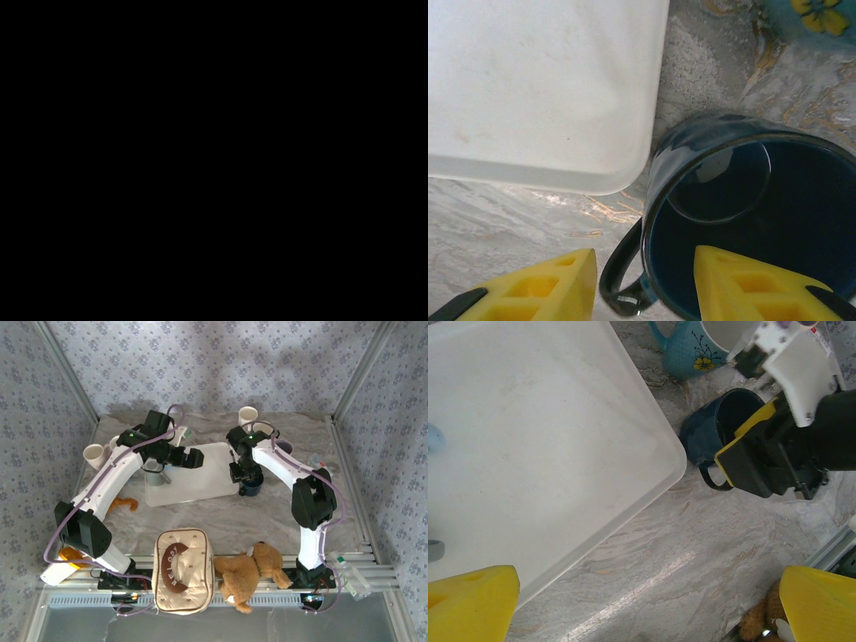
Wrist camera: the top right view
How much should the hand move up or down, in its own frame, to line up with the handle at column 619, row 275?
Target offset 3.5 centimetres down.

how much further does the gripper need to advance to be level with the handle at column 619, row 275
2.4 centimetres along the approach axis.

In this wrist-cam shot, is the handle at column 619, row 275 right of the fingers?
Nope.

